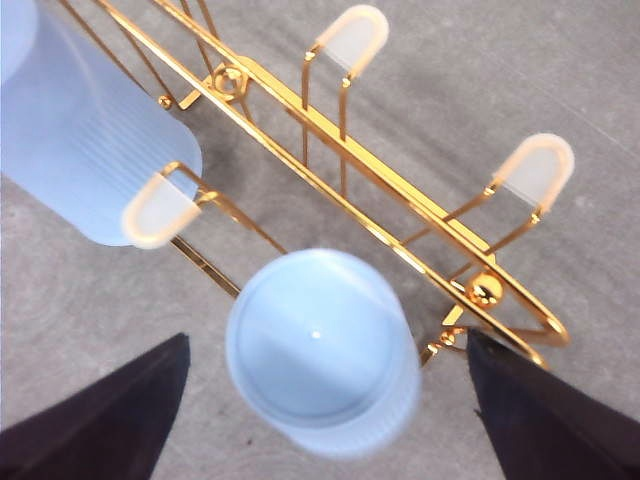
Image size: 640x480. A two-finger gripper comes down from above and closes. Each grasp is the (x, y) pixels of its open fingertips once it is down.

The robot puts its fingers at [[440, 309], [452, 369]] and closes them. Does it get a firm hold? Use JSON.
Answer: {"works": true}

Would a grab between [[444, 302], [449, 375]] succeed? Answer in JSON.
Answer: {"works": true}

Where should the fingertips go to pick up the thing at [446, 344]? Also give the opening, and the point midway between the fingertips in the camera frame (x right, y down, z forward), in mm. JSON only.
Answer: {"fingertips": [[448, 307], [449, 369]], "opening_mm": 36, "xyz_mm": [72, 60, 272]}

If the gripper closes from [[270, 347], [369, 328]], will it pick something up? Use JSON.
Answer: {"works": false, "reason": "too_narrow"}

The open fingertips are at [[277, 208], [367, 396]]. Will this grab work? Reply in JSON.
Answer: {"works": false, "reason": "finger_hits_object"}

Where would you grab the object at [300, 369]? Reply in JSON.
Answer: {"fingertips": [[253, 254], [405, 457]]}

